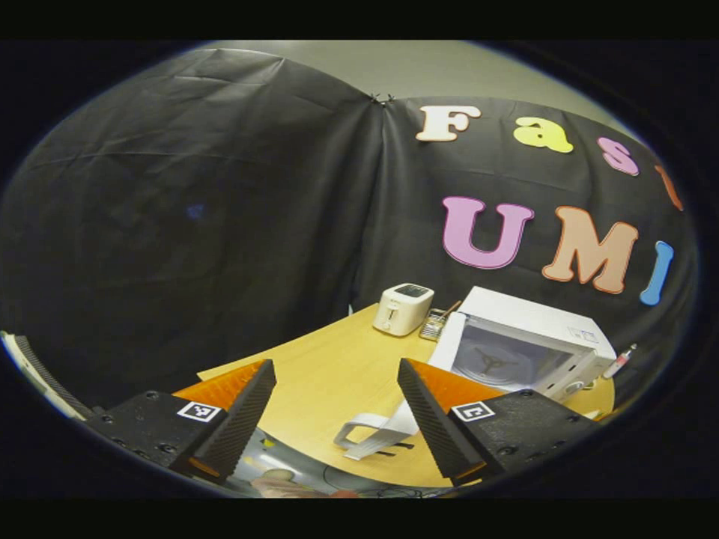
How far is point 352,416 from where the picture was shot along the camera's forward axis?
0.36 meters

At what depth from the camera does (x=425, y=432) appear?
0.275ft

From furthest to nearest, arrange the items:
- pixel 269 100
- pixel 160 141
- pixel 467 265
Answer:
pixel 467 265
pixel 269 100
pixel 160 141

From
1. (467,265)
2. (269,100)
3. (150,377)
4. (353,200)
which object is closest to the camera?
(150,377)

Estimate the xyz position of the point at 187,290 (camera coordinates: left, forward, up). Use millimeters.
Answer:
(459, 520, -64)

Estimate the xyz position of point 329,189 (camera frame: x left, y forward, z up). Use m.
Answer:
(0.102, 0.789, 0.321)

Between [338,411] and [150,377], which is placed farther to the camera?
[150,377]

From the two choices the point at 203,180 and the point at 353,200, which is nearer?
the point at 203,180

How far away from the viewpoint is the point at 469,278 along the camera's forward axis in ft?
2.50

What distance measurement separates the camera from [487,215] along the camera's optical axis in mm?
695

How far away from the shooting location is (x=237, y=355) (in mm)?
680

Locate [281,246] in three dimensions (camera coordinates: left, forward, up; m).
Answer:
(0.244, 0.723, 0.083)

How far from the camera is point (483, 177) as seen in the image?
0.69 m

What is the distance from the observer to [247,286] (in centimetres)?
66.3

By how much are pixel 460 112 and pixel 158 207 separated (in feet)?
3.50

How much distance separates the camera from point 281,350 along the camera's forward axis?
52.2cm

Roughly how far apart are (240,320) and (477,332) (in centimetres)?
65.7

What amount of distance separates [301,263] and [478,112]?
3.123 feet

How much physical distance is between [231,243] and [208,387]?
0.60 m

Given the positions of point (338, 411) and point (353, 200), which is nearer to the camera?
point (338, 411)

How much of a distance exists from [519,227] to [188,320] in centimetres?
103.8

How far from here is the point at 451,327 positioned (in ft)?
1.19

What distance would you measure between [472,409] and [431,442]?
0.03m
